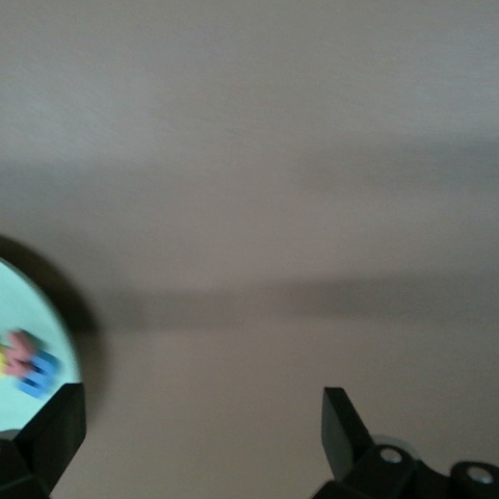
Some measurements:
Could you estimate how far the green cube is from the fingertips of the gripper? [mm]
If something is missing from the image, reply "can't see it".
can't see it
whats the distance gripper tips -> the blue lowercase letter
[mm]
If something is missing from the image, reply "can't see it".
197 mm
